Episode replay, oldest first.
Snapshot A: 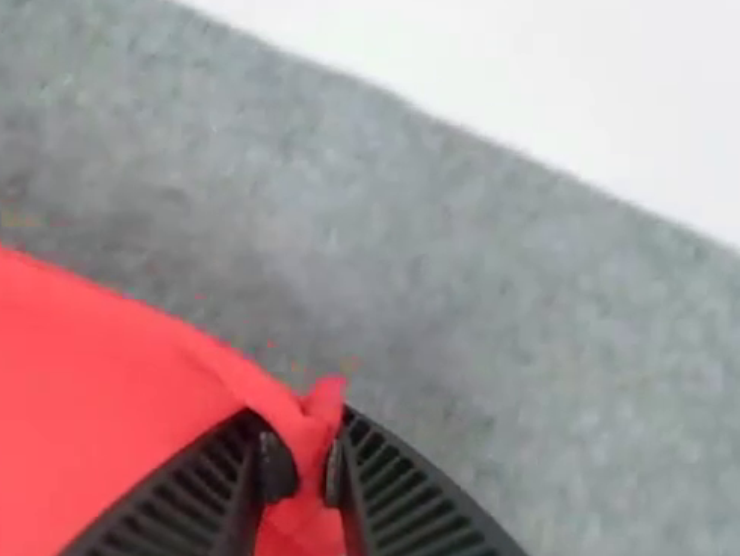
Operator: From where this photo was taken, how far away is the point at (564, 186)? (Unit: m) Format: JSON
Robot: {"value_m": 0.376}
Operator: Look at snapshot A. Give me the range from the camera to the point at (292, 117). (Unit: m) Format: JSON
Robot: {"value_m": 0.325}
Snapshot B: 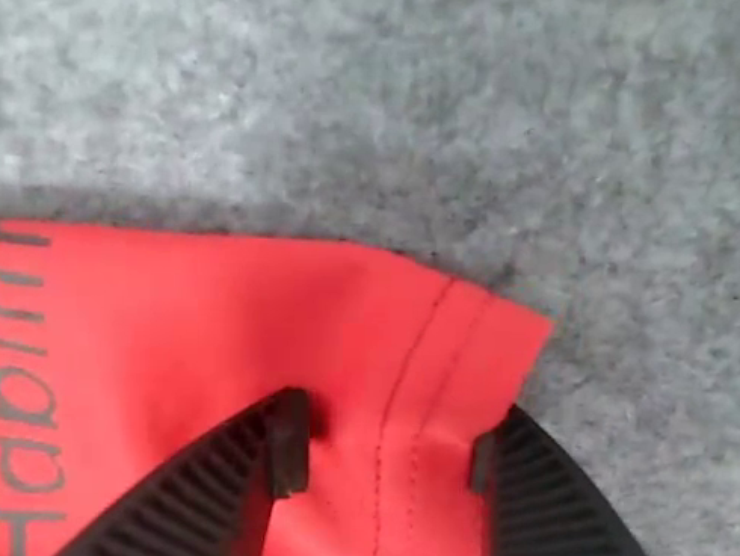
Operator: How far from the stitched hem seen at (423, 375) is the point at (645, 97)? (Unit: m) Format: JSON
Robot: {"value_m": 0.054}
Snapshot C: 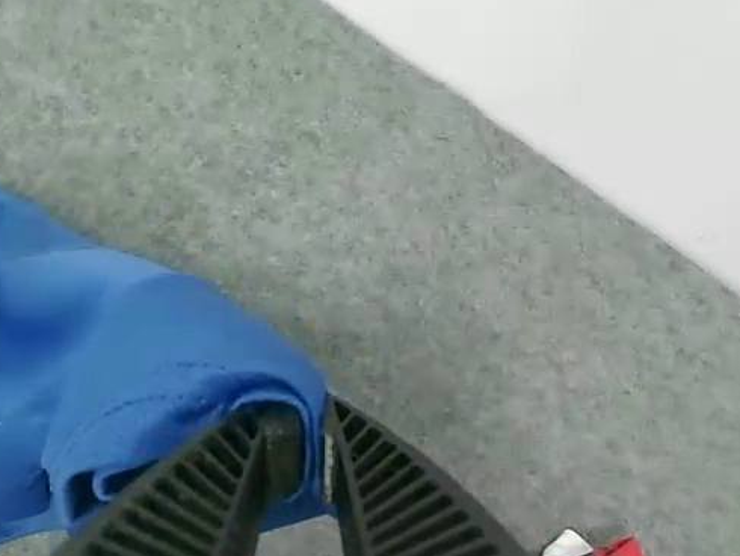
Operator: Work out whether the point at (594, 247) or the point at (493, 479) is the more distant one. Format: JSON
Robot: {"value": "point at (594, 247)"}
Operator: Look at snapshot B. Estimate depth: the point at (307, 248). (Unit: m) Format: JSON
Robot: {"value_m": 0.108}
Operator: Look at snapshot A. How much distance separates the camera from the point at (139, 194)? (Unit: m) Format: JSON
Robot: {"value_m": 0.283}
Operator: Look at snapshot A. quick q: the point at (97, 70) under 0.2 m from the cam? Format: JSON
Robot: {"value": false}
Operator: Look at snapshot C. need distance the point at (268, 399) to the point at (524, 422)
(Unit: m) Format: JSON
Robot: {"value_m": 0.323}
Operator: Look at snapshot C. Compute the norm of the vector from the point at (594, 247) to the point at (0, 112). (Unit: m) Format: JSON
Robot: {"value_m": 0.386}
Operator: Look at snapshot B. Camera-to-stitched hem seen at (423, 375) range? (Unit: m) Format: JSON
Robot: {"value_m": 0.111}
